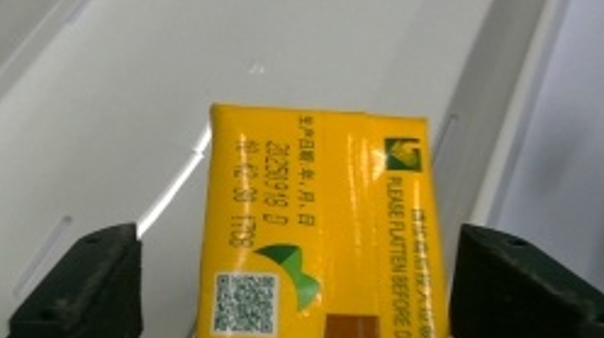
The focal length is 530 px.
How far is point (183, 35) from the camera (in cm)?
24.3
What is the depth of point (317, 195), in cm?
9.0
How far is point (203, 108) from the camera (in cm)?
22.8
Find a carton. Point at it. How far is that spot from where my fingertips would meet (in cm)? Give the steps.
Where the fingertips would meet: pixel (296, 263), depth: about 11.4 cm
Carton: pixel (325, 302), depth: about 8.3 cm
Forward = object depth - fingertip depth = 8.3 - 11.4 = -3.1 cm
Right of the fingertips: about 0.2 cm
Down from the fingertips: about 0.4 cm
Distance = sqrt(forward^2 + right^2 + down^2) = sqrt((-3.1)^2 + 0.2^2 + 0.4^2) = 3.1 cm
